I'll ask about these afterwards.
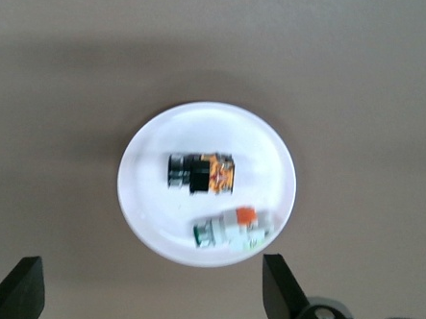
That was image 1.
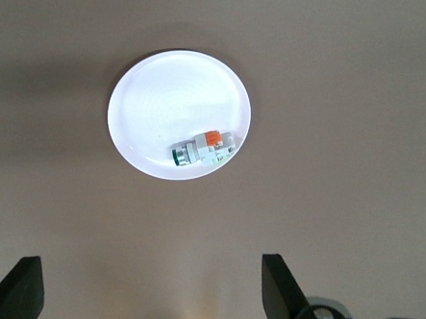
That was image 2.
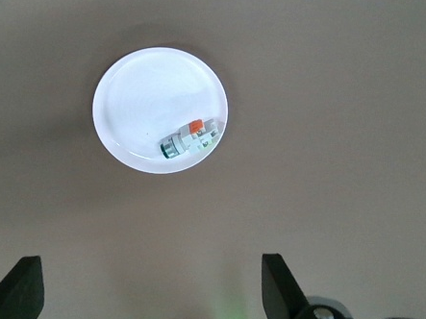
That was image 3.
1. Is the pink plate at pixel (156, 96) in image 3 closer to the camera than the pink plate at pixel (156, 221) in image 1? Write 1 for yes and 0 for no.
0
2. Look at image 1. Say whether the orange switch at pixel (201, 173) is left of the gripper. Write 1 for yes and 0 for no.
0
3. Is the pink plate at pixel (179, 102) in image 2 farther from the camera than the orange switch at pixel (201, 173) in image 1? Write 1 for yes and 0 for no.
1
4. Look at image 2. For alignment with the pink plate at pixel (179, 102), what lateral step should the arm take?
17 mm to the right.
